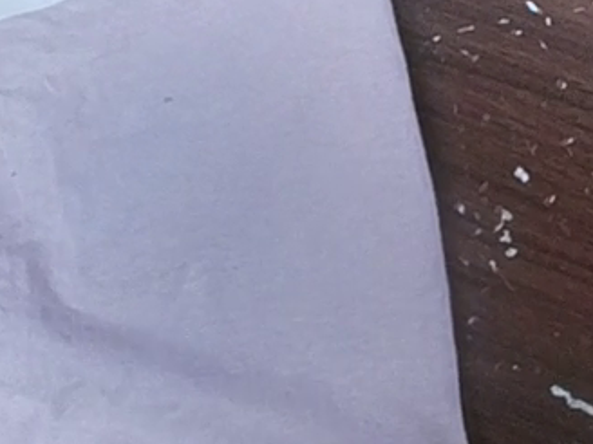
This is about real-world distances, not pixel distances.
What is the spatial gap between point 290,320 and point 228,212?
28 mm

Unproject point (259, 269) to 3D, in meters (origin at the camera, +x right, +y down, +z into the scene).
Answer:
(-0.008, 0.011, 0.135)

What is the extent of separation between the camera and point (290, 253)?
0.440ft

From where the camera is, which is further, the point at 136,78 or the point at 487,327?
the point at 136,78

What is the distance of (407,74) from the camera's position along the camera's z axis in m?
0.136

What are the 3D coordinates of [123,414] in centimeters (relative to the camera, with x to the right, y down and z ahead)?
(-4.0, 4.4, 13.4)

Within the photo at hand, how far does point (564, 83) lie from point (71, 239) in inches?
4.83

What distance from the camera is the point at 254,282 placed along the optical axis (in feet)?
0.441

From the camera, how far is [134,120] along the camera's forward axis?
14.5 centimetres

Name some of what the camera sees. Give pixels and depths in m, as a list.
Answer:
- pink cloth (152, 249): 0.139 m

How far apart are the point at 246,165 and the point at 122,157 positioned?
0.031m

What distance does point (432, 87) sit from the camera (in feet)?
0.444

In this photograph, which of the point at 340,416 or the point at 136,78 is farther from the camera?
the point at 136,78

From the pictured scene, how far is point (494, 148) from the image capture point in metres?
0.131

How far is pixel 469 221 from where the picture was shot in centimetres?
12.9

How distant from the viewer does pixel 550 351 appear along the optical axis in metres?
0.122

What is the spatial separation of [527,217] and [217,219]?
0.069 meters
